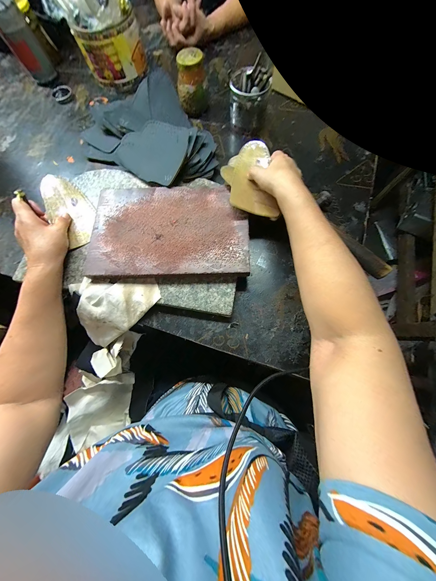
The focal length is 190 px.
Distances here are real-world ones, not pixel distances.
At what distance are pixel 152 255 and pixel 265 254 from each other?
0.205m

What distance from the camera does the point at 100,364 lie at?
37.2cm

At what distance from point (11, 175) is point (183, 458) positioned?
692 millimetres

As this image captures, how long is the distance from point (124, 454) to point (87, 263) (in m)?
0.285

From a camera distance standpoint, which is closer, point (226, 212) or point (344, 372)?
point (344, 372)

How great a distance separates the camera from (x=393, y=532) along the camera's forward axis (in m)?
0.100

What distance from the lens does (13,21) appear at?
1.441ft

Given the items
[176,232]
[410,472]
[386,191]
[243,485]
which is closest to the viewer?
[410,472]

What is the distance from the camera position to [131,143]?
0.408 metres

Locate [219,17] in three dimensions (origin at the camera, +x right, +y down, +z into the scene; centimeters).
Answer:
(0.3, -73.6, 51.1)

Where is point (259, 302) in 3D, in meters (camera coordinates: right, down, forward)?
(0.073, 0.021, 0.335)

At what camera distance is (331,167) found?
405mm

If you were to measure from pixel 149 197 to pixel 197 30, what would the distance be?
53.9cm

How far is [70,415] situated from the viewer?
0.430m

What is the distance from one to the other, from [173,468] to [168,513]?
58mm

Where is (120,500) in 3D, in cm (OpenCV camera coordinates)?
(-9.2, 19.9, 18.0)

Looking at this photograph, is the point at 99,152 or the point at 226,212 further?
the point at 99,152

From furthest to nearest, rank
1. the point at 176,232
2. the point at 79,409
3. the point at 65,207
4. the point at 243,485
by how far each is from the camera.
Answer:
the point at 79,409 → the point at 65,207 → the point at 176,232 → the point at 243,485

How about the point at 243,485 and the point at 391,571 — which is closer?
the point at 391,571

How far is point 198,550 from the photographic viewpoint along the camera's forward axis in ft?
0.446

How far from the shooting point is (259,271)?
35.1cm

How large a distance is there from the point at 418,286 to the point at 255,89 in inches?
43.62

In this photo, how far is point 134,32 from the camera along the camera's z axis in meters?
0.445
